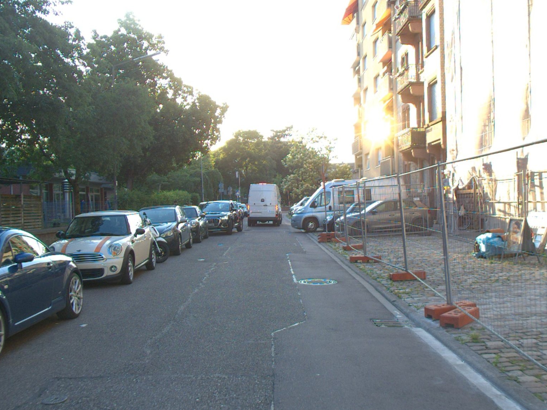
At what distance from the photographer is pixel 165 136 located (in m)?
34.5

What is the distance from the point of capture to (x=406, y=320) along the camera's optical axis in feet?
25.8

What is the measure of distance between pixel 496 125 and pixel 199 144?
71.6ft

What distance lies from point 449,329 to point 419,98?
28.0m

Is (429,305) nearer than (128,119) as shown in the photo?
Yes

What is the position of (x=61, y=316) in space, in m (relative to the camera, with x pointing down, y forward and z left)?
(1.46, 7.91, 2.90)

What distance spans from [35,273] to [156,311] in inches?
77.4

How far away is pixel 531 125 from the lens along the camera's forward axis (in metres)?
15.7

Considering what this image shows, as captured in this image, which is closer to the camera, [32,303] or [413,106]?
[32,303]

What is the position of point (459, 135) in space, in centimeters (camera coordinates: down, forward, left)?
(-256, 2183, -714)

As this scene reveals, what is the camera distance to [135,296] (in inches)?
385

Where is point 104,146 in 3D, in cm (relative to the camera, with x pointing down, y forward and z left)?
(-230, 2361, 694)

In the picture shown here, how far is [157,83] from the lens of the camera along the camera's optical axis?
41383 millimetres

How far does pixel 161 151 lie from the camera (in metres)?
39.3

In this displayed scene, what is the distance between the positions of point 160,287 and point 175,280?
3.20 ft

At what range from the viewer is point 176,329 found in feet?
23.6

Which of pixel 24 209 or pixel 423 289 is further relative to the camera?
pixel 24 209

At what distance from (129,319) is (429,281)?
15.7ft

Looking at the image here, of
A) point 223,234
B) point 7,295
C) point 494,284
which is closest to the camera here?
point 7,295

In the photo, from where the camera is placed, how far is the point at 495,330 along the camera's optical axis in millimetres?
6683

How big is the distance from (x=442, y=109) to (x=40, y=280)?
23.1 m

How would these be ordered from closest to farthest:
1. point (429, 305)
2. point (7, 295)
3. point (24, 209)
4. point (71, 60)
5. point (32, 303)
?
point (7, 295)
point (32, 303)
point (429, 305)
point (71, 60)
point (24, 209)

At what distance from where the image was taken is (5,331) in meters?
5.99
